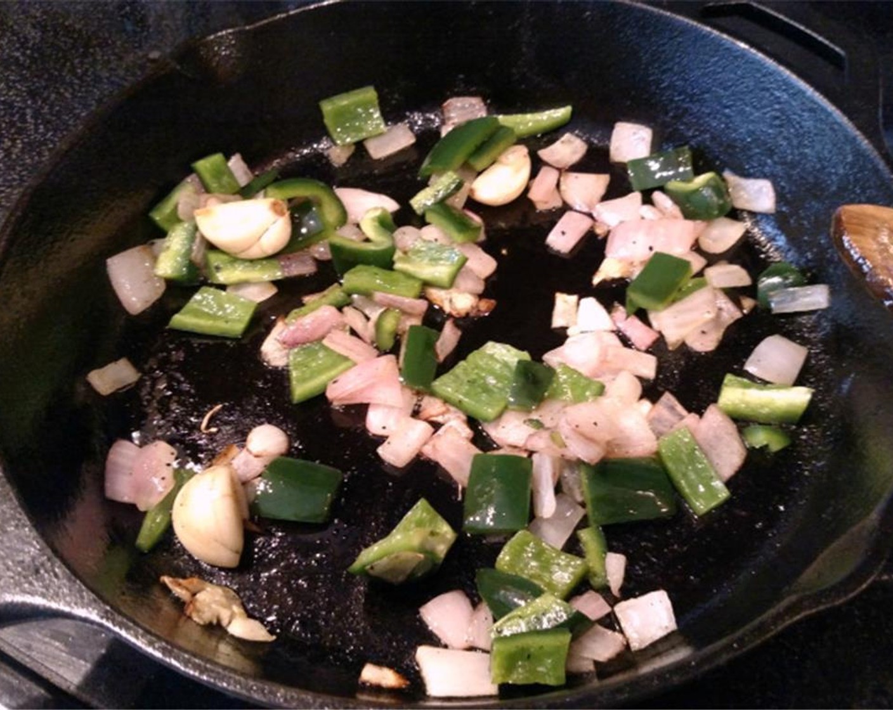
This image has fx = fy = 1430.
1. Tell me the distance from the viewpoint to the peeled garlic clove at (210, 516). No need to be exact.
41cm
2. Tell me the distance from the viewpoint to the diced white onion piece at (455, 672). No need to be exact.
40cm
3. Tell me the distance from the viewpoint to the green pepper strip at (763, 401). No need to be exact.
44cm
